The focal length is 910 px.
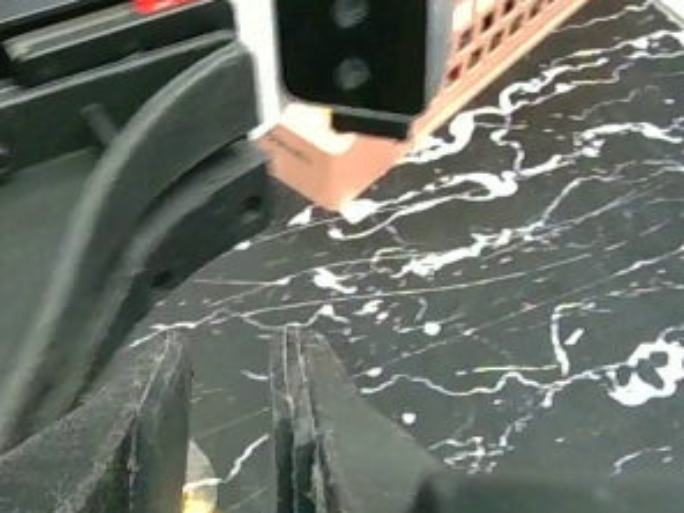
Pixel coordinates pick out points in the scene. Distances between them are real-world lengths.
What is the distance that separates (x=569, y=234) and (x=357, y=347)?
0.419 ft

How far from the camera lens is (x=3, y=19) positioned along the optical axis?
188 mm

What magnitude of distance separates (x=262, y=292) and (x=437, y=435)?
0.108m

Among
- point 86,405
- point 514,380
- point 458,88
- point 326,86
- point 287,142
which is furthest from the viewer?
point 458,88

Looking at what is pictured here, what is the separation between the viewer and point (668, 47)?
1.845ft

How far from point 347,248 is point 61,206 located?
10.91 inches

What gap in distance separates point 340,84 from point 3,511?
177 millimetres

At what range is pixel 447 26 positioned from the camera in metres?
0.226

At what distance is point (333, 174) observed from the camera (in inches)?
17.63

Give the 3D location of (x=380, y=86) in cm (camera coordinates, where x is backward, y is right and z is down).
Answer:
(-23.2, 0.9, -4.3)

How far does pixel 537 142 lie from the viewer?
50.5 cm

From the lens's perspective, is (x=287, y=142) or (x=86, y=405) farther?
(x=287, y=142)

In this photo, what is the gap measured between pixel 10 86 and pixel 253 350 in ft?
0.791

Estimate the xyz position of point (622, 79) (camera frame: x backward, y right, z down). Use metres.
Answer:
(-0.541, 0.163, -0.103)

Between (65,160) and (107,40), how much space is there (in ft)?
0.088

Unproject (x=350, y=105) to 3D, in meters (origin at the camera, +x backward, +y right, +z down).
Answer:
(-0.238, 0.002, -0.039)

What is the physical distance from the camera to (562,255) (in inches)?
17.88

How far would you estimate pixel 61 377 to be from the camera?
0.522ft

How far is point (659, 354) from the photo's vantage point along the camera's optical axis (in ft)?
1.371

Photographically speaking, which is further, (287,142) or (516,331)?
(287,142)

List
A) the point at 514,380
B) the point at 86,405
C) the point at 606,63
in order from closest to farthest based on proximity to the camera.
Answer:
the point at 86,405 → the point at 514,380 → the point at 606,63

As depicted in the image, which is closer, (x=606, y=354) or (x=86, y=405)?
(x=86, y=405)

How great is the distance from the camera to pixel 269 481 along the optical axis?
0.371 metres
